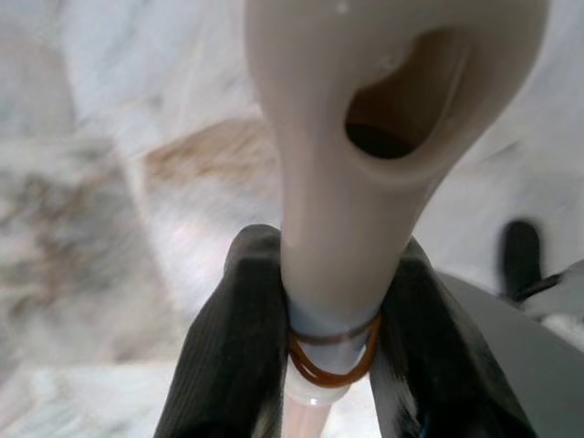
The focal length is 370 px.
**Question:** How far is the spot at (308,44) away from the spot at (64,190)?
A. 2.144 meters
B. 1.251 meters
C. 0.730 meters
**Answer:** C

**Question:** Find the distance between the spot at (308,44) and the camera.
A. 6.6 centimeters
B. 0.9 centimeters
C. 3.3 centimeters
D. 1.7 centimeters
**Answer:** A

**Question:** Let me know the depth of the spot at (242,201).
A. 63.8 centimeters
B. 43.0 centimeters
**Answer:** A

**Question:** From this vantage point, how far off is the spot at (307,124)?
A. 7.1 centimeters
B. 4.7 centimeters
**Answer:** A

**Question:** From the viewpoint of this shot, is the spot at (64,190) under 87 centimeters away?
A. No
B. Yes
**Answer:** B

